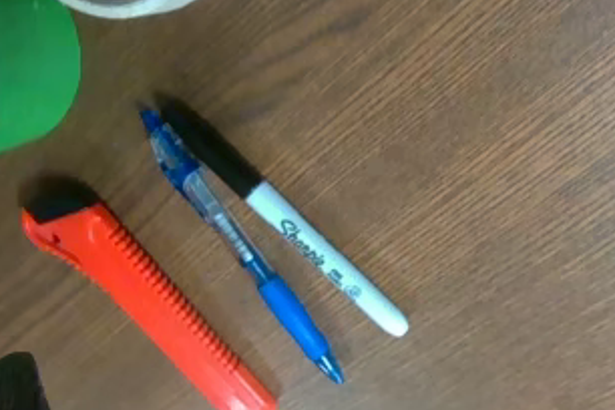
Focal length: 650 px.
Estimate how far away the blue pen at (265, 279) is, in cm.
28.0
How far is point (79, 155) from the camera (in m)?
0.291
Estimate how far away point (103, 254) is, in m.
0.285
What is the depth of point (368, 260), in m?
0.275
